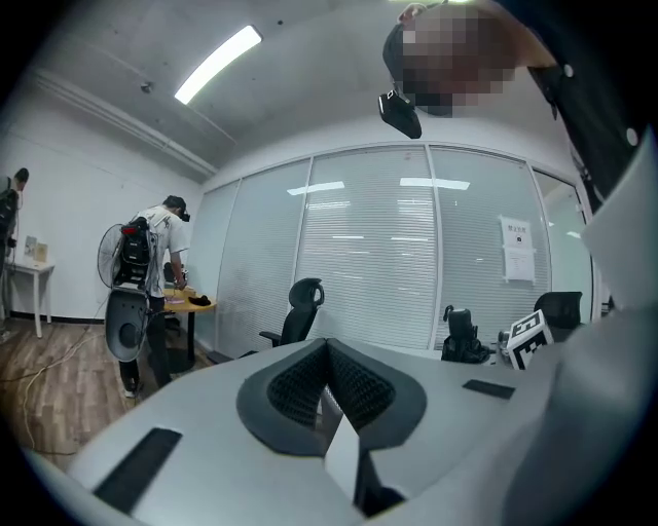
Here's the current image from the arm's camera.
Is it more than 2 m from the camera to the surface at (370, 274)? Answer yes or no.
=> no
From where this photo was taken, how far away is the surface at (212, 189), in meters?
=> That's 2.03 m.
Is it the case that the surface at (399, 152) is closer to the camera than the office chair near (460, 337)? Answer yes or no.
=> no
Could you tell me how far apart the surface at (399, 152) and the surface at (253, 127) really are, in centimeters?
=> Somewhere around 240 cm.
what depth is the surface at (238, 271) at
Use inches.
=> About 61 in from the camera.
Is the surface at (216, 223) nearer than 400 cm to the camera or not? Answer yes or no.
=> yes
